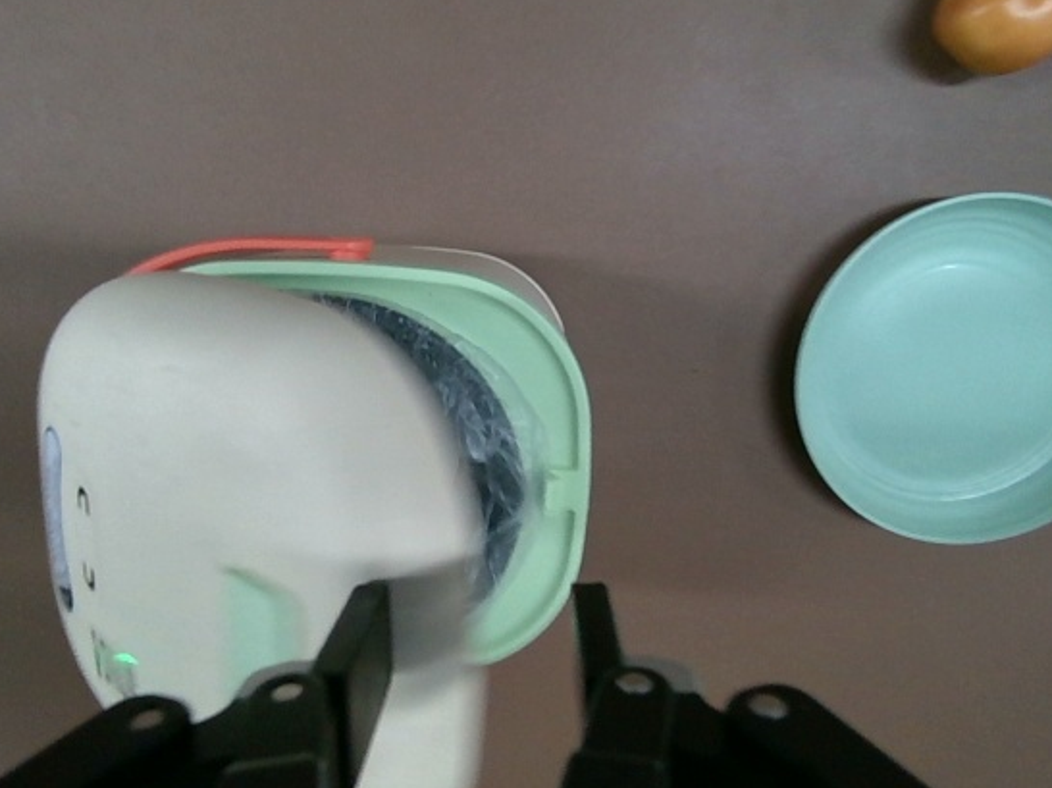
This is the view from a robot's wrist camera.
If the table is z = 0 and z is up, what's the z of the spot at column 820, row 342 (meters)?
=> 0.016 m
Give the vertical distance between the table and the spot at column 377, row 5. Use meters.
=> 0.000 m
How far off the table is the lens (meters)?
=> 0.416 m
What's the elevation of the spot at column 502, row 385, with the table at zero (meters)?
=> 0.174 m
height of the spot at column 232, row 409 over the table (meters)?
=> 0.272 m
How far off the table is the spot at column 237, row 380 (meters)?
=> 0.271 m
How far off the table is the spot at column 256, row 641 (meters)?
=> 0.273 m
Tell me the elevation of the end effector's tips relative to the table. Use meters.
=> 0.275 m
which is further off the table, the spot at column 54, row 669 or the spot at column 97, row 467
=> the spot at column 97, row 467
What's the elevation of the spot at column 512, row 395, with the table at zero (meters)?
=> 0.173 m
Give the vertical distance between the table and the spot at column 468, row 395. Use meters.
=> 0.184 m
